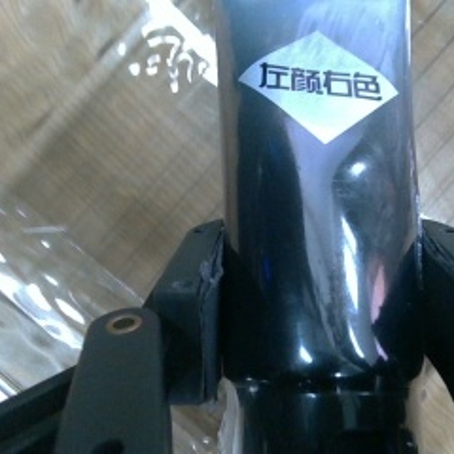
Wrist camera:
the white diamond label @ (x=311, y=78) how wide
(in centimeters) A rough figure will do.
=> 2 cm
